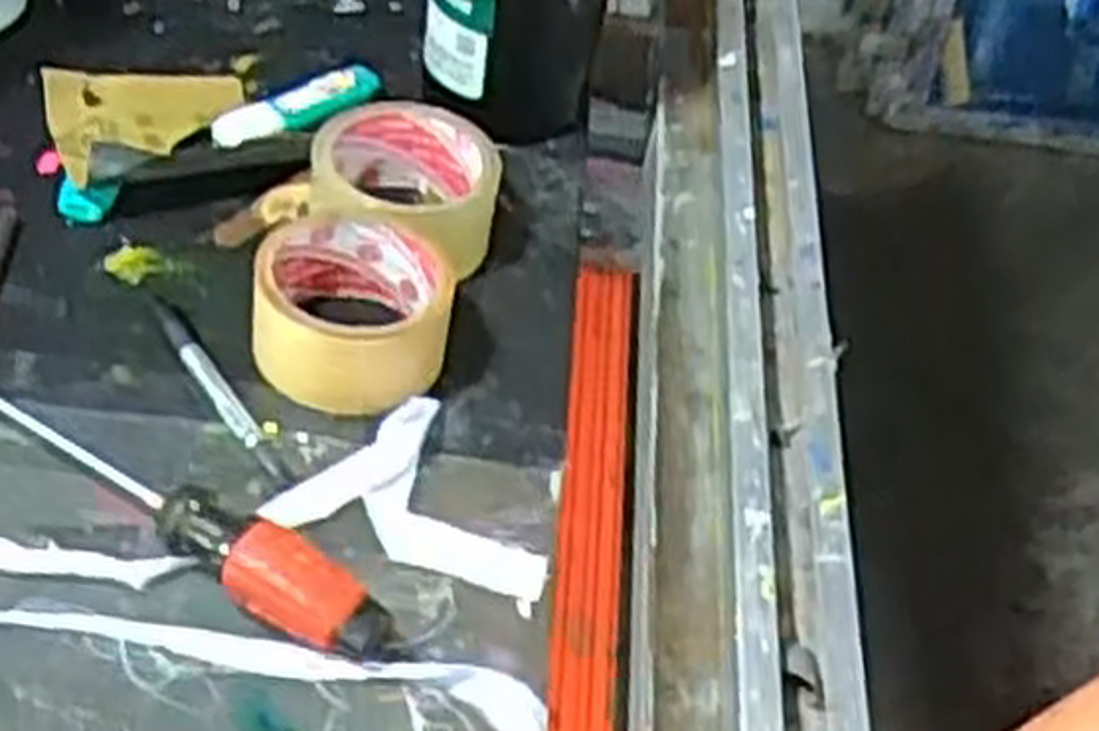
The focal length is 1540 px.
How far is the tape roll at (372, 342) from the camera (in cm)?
71.8
